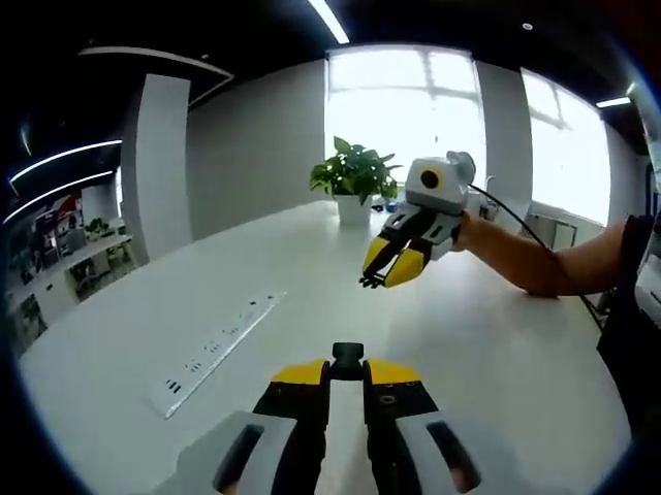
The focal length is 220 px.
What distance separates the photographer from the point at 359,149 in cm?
86.3

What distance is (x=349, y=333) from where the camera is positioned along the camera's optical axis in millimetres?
288

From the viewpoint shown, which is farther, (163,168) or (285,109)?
(285,109)

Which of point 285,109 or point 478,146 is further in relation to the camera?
point 285,109

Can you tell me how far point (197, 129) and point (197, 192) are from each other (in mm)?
949

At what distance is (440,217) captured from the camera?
25.1cm

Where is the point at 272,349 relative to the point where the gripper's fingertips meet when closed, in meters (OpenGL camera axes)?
(-0.086, -0.067, -0.134)

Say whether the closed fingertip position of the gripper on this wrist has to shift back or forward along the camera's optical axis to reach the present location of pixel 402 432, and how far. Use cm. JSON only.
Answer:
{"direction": "back", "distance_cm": 7.9}

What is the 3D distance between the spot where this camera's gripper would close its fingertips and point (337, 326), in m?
0.186

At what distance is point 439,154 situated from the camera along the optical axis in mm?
1922

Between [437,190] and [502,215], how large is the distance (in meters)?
1.754

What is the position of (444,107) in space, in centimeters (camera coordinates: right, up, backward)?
(110.3, 160.2, -170.9)

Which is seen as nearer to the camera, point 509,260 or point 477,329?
point 477,329

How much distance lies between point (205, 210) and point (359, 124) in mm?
2302

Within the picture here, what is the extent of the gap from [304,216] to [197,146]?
251.6 centimetres

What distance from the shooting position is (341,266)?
50.3 cm

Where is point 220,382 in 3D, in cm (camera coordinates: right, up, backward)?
(-13.9, -14.3, -19.7)

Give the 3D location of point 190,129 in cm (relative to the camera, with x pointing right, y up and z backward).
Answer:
(-218.9, 189.6, -221.0)

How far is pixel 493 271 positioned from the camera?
44.7 cm

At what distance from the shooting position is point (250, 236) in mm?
792

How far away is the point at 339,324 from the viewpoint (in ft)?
1.009

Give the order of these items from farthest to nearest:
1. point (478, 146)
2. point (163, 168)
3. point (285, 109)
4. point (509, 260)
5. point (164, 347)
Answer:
point (285, 109) → point (478, 146) → point (163, 168) → point (509, 260) → point (164, 347)

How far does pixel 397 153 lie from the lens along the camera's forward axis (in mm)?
2054

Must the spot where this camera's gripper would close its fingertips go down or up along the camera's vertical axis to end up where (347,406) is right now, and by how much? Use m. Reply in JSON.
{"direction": "down", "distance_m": 0.095}

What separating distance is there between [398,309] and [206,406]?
0.994 ft

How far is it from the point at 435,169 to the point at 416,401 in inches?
9.66

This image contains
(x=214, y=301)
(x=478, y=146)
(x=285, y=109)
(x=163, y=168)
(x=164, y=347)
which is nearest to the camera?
(x=164, y=347)
